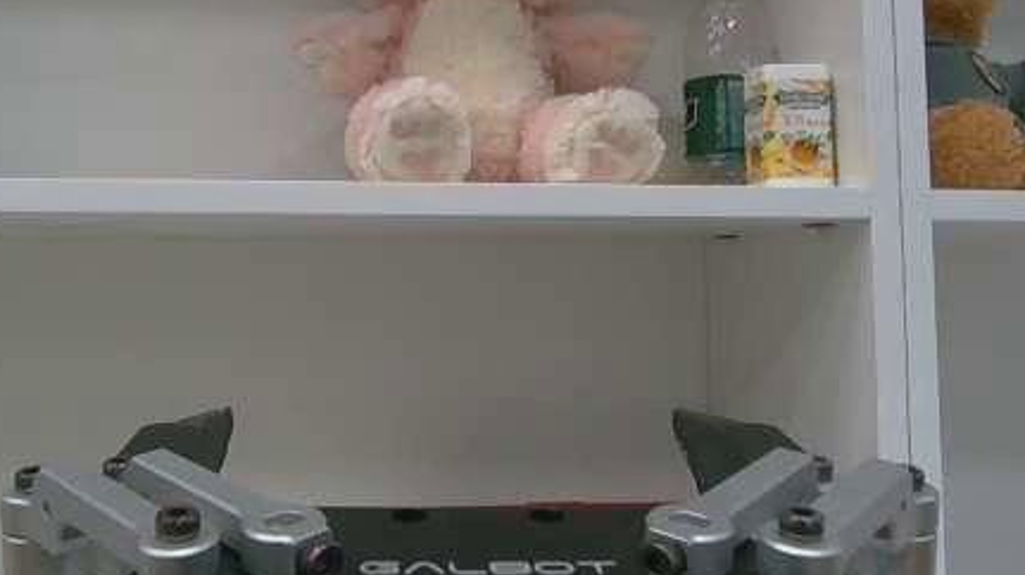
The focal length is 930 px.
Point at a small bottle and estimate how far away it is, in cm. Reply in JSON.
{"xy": [724, 46], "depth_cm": 63.4}
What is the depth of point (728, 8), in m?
0.643
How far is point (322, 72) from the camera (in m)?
0.625
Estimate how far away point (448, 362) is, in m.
0.743
